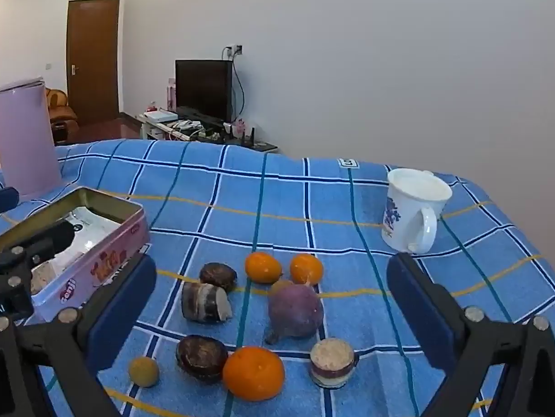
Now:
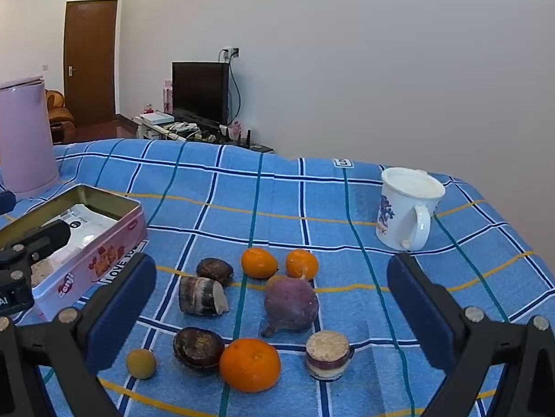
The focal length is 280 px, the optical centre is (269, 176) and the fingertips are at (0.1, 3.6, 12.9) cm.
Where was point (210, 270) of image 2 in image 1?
[214, 276]
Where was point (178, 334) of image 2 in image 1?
[182, 342]
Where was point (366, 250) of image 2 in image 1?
[372, 252]
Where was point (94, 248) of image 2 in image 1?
[96, 253]
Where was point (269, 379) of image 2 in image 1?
[274, 388]
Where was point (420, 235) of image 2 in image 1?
[427, 238]
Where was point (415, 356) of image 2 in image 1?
[420, 363]
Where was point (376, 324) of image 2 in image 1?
[382, 331]
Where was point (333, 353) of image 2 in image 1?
[338, 362]
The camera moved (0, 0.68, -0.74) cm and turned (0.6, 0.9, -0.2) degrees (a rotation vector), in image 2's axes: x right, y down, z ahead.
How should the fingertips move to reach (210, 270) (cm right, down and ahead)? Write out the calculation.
Same point in image 1: (214, 276)
Lens distortion: small
Without the rotation = (214, 276) rotated by (-0.6, -0.9, 0.2) degrees = (209, 279)
Disparity in y = 279 - 270 = 9 px, too small to triangulate
Depth: about 27.6 cm
Right of the camera: about -6.2 cm
Down from the camera: about 9.9 cm
Offset = (right, down, depth) - fingertips = (-6.2, 9.9, 27.6) - (0.1, 3.6, 12.9) = (-6.3, 6.3, 14.7) cm
Is that point where the fingertips would close? no
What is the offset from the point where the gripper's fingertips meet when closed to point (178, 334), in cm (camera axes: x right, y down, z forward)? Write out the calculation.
Same point in image 1: (182, 342)
Lens distortion: too large to triangulate
Depth: about 19.3 cm
Right of the camera: about -7.4 cm
Down from the camera: about 13.0 cm
Offset = (right, down, depth) - fingertips = (-7.4, 13.0, 19.3) - (0.1, 3.6, 12.9) = (-7.5, 9.4, 6.4) cm
Is that point where the fingertips would close? no
